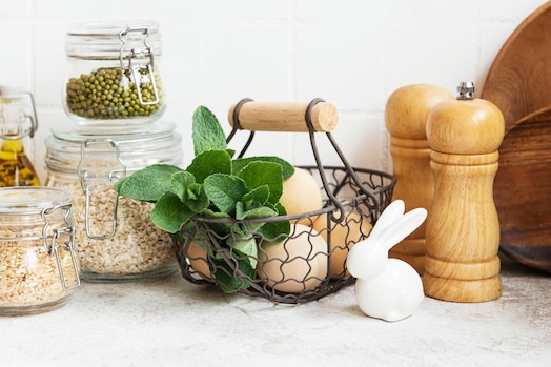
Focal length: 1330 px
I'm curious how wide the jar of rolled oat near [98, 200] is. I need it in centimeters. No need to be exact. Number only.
15
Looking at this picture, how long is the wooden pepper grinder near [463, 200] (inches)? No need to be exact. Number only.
8
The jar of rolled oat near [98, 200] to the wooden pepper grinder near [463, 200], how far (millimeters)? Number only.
349
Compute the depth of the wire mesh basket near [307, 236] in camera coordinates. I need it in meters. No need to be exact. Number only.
1.23
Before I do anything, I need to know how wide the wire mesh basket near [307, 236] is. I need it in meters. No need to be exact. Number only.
0.19
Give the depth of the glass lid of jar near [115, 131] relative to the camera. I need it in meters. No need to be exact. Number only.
1.32
